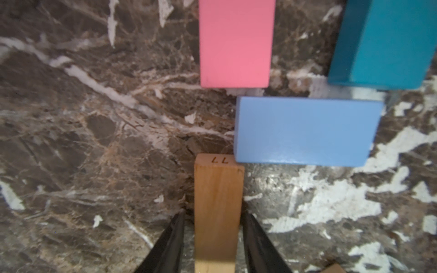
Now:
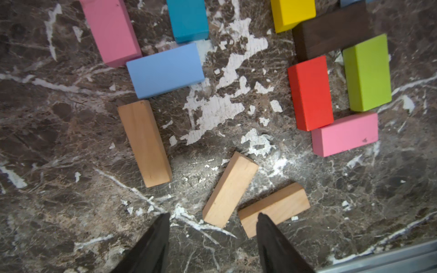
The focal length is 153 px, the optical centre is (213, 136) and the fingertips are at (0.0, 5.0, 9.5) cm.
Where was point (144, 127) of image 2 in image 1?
[227, 207]
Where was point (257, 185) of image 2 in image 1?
out of view
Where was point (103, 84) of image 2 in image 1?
[178, 108]
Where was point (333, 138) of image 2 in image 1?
out of view
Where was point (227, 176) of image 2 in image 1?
out of view
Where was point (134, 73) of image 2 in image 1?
[247, 120]
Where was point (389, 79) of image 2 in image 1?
out of view
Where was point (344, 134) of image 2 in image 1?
out of view
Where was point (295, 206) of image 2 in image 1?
out of view
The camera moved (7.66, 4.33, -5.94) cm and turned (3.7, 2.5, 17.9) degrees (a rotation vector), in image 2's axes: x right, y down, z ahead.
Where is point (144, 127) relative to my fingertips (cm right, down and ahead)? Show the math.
Match in image 1: (227, 207)
Lens distortion: small
With the camera's turn undone = (227, 207) rotated by (-3.7, -2.5, -17.9) degrees = (244, 212)
Disparity in x = 244 - 144 = 100 px
Pixels from centre = 244 - 213 = 31 px
Depth = (focal length × move right - pixels from centre × move ahead) / disparity = (153 × 7.66 - 31 × (-5.94)) / 100 = (1171.98 - (-184.14)) / 100 = 1356.12 / 100 = 13.6 cm
Right of the camera = (x - centre x) × depth / focal length = (144 - 213) × 13.6 / 153 = -6.1 cm
Down from the camera = (y - centre y) × depth / focal length = (127 - 136) × 13.6 / 153 = -0.8 cm
Offset = (right, down, depth) - fingertips = (-6.1, -0.8, 13.6) - (0.0, 5.0, 9.5) = (-6.1, -5.8, 4.1) cm
If I closed now, would that point be between the fingertips? no
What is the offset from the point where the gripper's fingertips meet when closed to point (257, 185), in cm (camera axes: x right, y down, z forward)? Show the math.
Match in image 1: out of view, so can't triangulate
Depth ≈ 17.2 cm
Right of the camera ≈ 5.0 cm
Down from the camera ≈ 5.2 cm
Offset = (right, down, depth) - fingertips = (5.0, 5.2, 17.2) - (0.0, 5.0, 9.5) = (5.0, 0.2, 7.7) cm
If I closed now, would that point be between the fingertips? no
